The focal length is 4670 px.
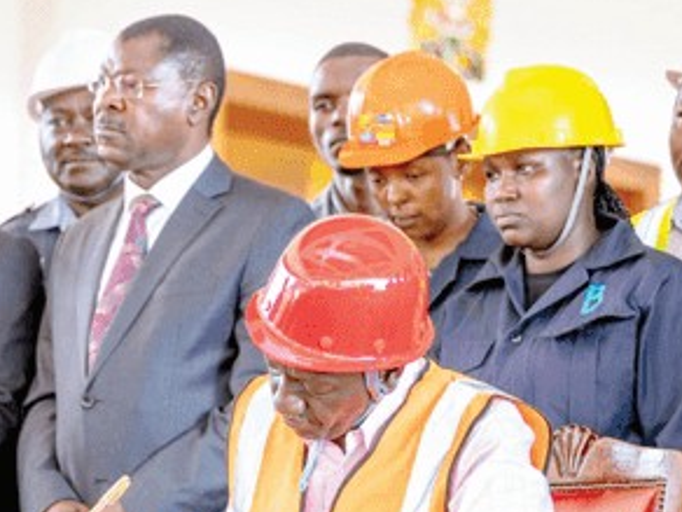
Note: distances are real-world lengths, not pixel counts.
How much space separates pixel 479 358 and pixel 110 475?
0.79 m

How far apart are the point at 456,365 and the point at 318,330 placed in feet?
8.57

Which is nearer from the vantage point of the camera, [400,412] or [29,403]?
[400,412]

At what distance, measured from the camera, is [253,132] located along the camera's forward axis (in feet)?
66.4

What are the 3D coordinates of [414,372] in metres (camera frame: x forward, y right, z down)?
(6.48, 0.10, 0.16)

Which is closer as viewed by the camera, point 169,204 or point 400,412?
point 400,412

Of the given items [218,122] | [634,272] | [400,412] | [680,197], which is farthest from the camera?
[218,122]

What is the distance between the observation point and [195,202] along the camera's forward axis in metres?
9.44

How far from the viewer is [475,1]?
22342mm

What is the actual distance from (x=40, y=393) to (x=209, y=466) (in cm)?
84

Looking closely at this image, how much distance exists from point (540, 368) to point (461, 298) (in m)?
0.57

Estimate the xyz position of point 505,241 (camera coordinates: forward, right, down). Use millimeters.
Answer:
(8881, 313, -27)

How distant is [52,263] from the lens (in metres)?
9.84

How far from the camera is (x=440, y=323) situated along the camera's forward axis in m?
9.14

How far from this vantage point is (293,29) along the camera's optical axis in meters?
20.4

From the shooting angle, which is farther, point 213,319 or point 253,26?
point 253,26

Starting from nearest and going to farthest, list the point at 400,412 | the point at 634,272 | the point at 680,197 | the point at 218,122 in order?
the point at 400,412 < the point at 634,272 < the point at 680,197 < the point at 218,122

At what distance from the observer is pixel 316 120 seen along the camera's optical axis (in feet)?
36.4

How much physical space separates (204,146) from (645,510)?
309cm

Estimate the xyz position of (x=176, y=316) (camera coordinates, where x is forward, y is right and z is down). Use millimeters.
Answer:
(9147, -323, 119)

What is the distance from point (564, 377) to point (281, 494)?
6.74ft

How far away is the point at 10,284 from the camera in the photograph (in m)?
9.97

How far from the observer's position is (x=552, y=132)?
8.78 metres
